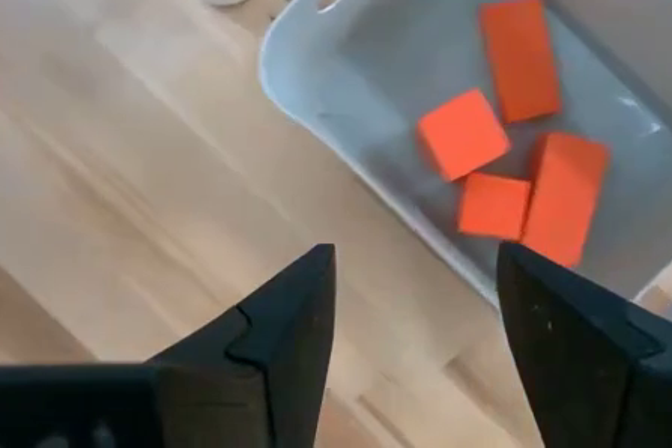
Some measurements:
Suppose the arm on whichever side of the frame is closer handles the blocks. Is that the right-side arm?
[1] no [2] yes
2
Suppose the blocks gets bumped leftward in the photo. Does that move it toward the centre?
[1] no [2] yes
2
